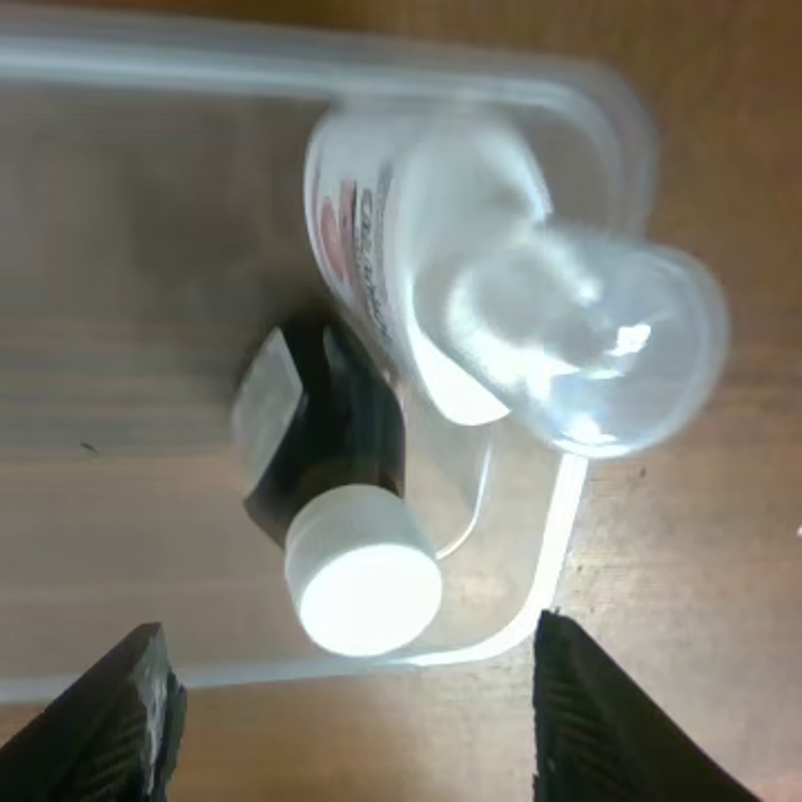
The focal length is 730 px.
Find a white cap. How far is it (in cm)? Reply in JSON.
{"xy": [362, 566], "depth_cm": 13.7}
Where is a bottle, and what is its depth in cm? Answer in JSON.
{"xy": [317, 419], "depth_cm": 17.4}
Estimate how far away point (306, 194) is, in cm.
21.7
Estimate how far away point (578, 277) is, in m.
0.102
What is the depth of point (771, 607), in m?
0.329
